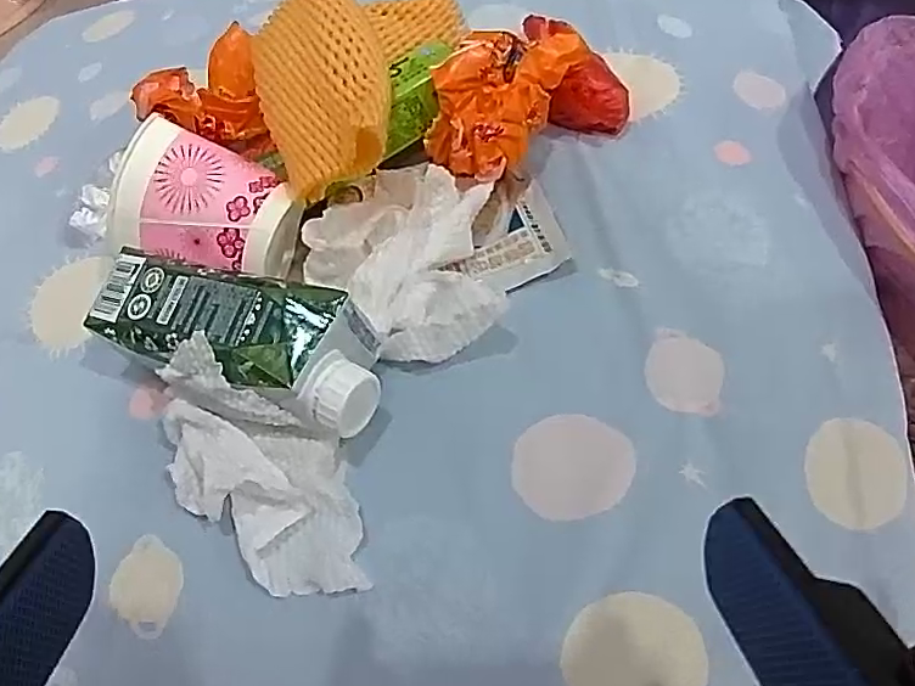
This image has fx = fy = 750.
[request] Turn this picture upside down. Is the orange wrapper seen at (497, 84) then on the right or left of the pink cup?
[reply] Left
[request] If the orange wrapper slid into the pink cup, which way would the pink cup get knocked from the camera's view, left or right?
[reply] Left
